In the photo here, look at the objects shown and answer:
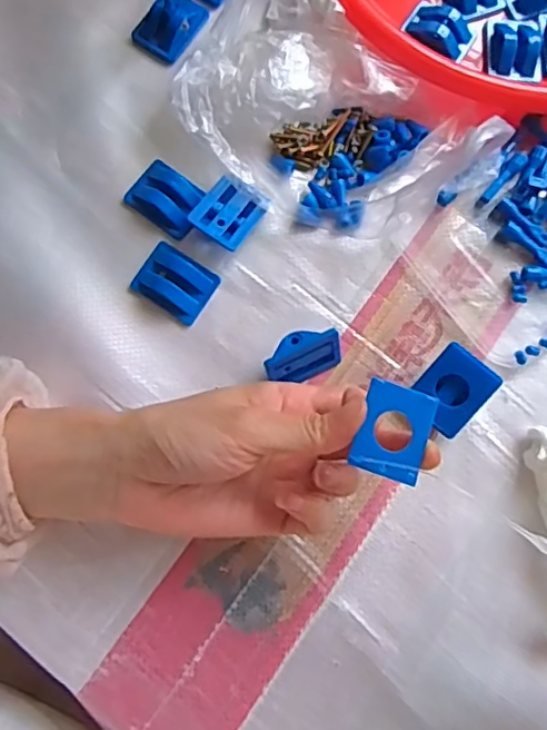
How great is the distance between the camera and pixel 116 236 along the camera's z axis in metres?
0.366

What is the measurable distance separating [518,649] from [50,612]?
0.811 feet

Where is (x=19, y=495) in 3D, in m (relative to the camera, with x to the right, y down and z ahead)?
(-0.121, 0.061, 0.301)

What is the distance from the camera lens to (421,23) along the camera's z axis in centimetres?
38.5

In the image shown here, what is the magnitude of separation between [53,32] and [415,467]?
13.37 inches

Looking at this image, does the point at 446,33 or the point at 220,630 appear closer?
the point at 220,630

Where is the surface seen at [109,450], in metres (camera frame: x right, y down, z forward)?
(-0.076, 0.038, 0.294)

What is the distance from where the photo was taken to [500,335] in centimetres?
38.0

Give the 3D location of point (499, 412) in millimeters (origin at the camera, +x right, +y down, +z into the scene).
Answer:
(129, 25, 379)

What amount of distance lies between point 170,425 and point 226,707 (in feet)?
0.512

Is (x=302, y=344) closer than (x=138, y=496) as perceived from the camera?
No

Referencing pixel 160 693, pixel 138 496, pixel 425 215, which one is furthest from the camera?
pixel 425 215

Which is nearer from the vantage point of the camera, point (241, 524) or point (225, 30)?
point (241, 524)

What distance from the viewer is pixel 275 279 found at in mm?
374

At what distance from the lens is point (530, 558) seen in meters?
0.373

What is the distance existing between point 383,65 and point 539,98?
10.4 centimetres

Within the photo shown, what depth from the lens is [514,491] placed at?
0.372 meters

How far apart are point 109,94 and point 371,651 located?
35.6 cm

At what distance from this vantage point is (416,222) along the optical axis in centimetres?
37.8

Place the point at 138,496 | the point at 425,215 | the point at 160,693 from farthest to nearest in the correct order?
the point at 425,215
the point at 160,693
the point at 138,496

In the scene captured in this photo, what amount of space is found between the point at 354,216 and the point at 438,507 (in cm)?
17.2

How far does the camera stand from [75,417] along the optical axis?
0.986 ft

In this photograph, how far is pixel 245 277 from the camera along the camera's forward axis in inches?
14.68
